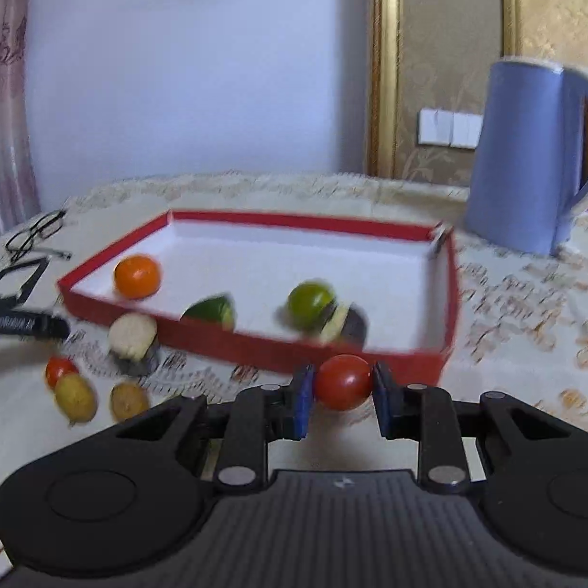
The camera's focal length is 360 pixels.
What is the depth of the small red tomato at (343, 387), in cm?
13.3
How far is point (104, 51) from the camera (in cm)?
75.0
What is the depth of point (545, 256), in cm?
37.5
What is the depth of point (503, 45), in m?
0.714
